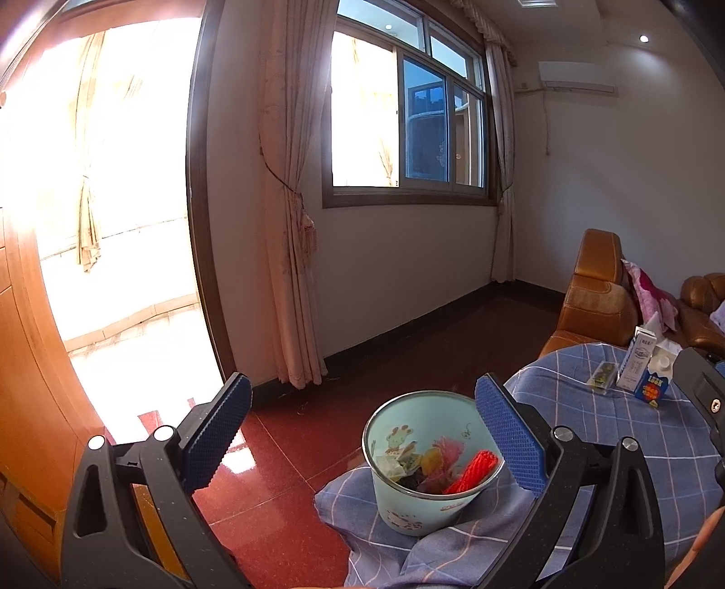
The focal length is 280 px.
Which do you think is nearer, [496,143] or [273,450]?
[273,450]

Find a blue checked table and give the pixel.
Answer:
(612,435)

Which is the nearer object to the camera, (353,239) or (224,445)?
(224,445)

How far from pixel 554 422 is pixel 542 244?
8.304 feet

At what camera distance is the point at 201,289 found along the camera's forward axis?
3.024 feet

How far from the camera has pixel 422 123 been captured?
1.563 meters

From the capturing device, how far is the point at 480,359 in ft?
5.243

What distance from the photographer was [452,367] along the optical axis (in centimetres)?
153.2

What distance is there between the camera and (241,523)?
63.2 centimetres

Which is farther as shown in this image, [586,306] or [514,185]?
[514,185]

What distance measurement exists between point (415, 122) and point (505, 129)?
1.102 m

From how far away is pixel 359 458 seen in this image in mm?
951

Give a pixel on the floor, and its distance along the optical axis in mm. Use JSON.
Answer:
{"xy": [363, 363], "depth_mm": 1565}

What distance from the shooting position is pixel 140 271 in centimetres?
105.2

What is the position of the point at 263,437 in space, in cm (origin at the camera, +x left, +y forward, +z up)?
(42.0, 101.9, -58.8)

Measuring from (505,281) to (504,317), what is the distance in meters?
0.584

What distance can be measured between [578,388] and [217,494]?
1136 mm

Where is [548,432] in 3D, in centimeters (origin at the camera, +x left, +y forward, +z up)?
(-5.8, 6.6, -4.2)

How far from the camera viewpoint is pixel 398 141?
1433 mm

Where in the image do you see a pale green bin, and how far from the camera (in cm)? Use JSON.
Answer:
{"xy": [422, 494], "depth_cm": 27.4}
